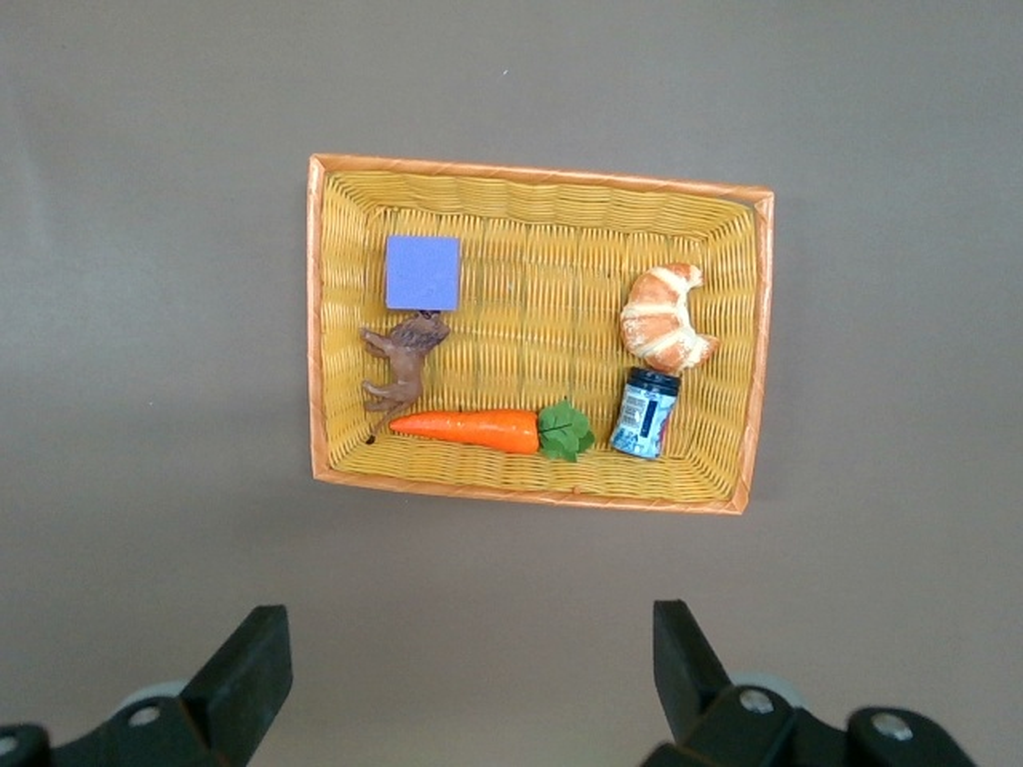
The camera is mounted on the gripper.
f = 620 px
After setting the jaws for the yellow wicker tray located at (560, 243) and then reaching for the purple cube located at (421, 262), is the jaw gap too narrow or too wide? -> too wide
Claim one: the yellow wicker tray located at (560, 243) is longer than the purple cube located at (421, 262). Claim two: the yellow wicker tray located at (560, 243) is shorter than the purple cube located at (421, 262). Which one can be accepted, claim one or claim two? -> claim one
